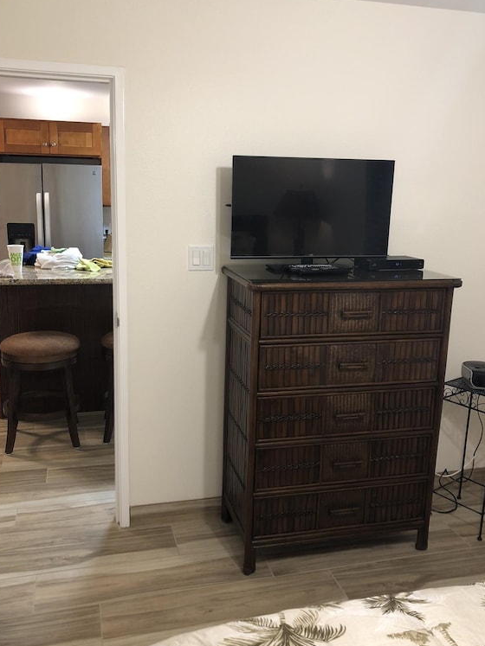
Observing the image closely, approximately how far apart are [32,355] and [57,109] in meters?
3.45

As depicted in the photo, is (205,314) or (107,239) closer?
(205,314)

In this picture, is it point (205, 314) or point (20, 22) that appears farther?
point (205, 314)

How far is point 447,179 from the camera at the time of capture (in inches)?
118

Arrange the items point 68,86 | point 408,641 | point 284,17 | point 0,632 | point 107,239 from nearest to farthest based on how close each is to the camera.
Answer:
point 408,641 < point 0,632 < point 284,17 < point 68,86 < point 107,239

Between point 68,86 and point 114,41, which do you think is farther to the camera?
point 68,86

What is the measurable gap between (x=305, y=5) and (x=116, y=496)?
2337 millimetres

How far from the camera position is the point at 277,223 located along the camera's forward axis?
2.60 m

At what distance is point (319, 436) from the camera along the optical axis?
2.50 m

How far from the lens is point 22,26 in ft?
7.79

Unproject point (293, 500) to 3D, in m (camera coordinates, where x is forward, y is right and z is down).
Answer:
(2.53, 0.21, 0.73)

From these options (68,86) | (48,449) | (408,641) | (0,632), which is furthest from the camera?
(68,86)

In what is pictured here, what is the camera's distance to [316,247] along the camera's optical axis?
8.77 ft

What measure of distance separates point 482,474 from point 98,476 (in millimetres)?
2113

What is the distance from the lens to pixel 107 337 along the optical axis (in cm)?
372

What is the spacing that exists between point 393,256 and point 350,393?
2.61ft

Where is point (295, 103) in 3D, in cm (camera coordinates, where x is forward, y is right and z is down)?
(271, 24, -97)

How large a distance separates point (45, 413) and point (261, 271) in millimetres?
2053

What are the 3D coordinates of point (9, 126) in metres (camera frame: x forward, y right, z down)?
(5.48, -2.09, -1.77)

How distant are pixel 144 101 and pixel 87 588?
1.98m

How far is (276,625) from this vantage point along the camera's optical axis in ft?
4.41

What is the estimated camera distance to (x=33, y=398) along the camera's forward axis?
3944mm

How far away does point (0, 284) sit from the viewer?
12.3 feet
